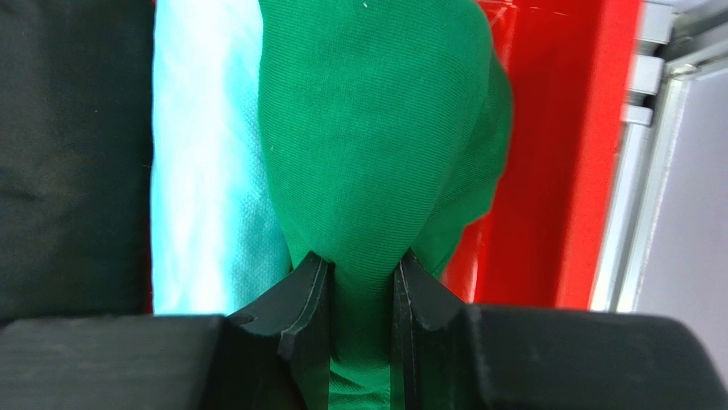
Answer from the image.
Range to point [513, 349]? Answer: Roughly 1.3 in.
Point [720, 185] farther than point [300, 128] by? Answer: About 3.5 in.
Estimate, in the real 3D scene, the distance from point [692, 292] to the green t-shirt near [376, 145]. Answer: Best guess: 8.6 in.
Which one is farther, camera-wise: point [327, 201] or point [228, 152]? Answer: The farther one is point [228, 152].
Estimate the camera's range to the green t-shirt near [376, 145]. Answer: 4.1 in or so.
